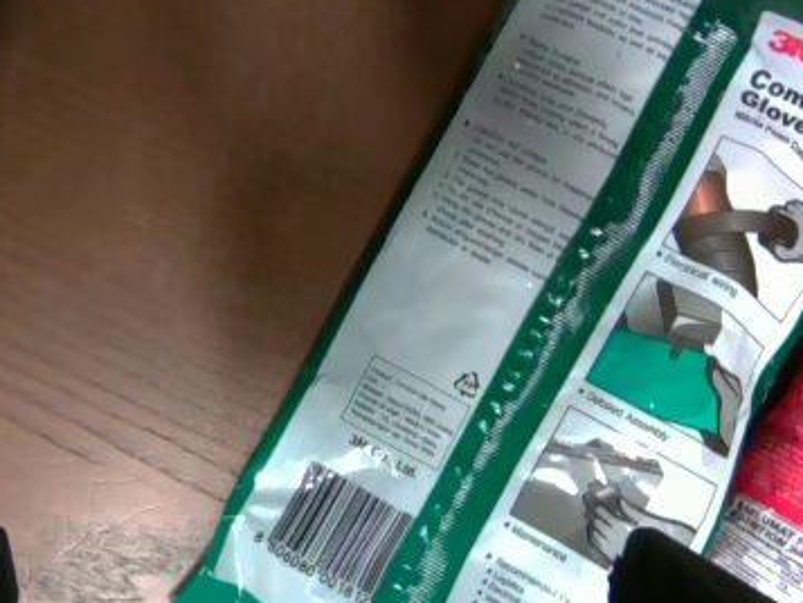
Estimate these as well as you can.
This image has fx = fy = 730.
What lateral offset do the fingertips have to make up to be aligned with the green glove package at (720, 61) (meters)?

right 0.129 meters

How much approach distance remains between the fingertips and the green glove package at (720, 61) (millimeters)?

about 164 millimeters

